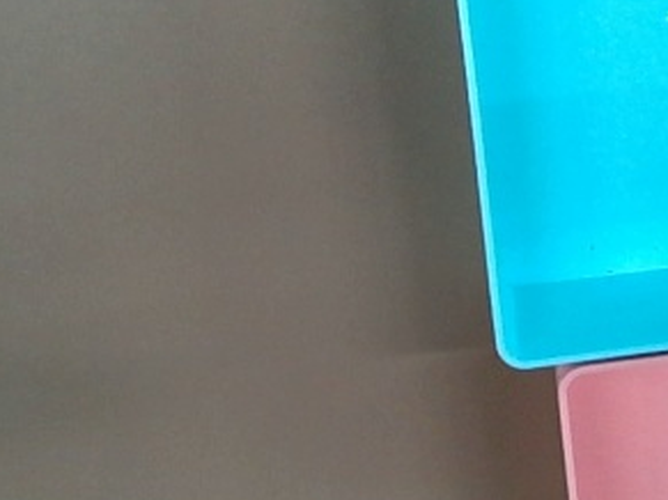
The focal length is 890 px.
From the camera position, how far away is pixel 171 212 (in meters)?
0.558

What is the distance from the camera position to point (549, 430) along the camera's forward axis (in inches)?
22.66

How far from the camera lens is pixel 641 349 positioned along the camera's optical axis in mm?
446

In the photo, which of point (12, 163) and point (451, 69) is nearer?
point (451, 69)

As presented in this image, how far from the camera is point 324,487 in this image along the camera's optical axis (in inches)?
23.72

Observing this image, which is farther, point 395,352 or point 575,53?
point 395,352

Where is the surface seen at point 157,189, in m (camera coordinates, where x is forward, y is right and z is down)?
(0.555, -0.107, -0.037)

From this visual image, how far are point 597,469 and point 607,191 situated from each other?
18.7 centimetres

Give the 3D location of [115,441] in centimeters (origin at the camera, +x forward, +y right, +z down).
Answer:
(60.7, -14.5, 12.9)

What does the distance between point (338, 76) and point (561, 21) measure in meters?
0.133

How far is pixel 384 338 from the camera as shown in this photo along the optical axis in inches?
22.38

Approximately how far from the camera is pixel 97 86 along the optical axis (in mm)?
540

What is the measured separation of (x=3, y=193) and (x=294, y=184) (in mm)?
182

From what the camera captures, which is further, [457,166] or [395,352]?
[395,352]

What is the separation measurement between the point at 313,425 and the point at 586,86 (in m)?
0.278

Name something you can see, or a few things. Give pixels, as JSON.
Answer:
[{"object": "blue bin", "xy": [476, 42]}]

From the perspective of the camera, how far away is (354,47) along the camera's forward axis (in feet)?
1.704

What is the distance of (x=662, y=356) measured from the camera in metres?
0.450
